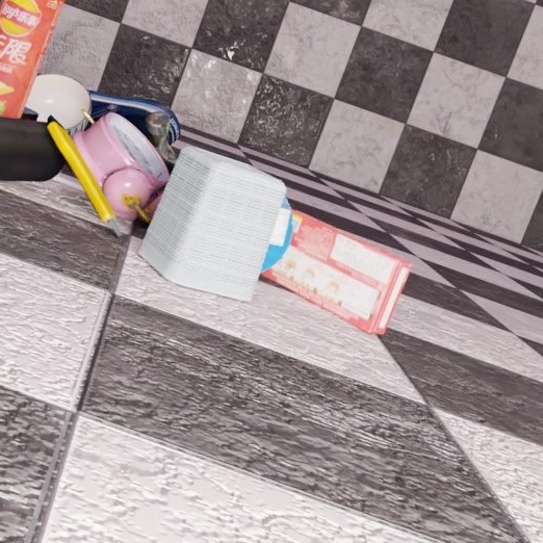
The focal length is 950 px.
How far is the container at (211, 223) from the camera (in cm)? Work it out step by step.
Edge pixels: (235, 160), (191, 288)
Real size across the view ≈ 12.2 cm
Size in pixels = sqrt((235 - 191)^2 + (288 - 160)^2) = 135 px
Depth = focal length * real size / size in pixels = 950 * 12.2 / 135 = 85.9 cm
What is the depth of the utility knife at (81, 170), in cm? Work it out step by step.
Edge pixels: (50, 118), (119, 235)
Real size across the view ≈ 13.9 cm
Size in pixels = sqrt((119 - 50)^2 + (235 - 118)^2) = 136 px
Depth = focal length * real size / size in pixels = 950 * 13.9 / 136 = 97.1 cm
